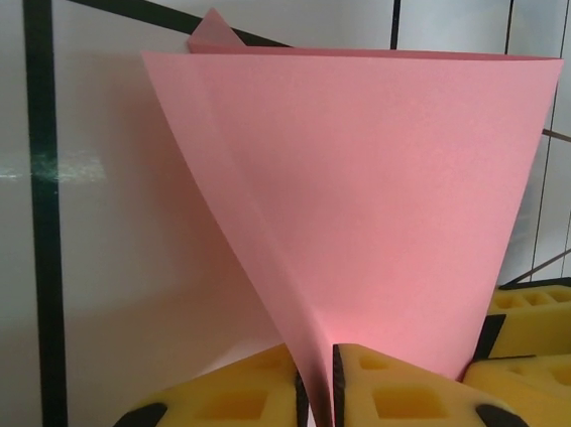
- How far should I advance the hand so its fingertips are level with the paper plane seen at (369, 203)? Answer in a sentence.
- To be level with the paper plane seen at (369, 203), the gripper must still advance 2.4 cm.
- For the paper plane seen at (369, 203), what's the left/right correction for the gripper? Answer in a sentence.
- Seen from the wrist camera, the paper plane seen at (369, 203) is offset from the fingertips by 1.2 cm to the right.
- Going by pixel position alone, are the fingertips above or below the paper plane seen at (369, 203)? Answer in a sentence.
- In the picture, the fingertips are below the paper plane seen at (369, 203).
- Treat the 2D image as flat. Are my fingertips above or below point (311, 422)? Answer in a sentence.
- The fingertips appear above point (311, 422) in the 2D image.
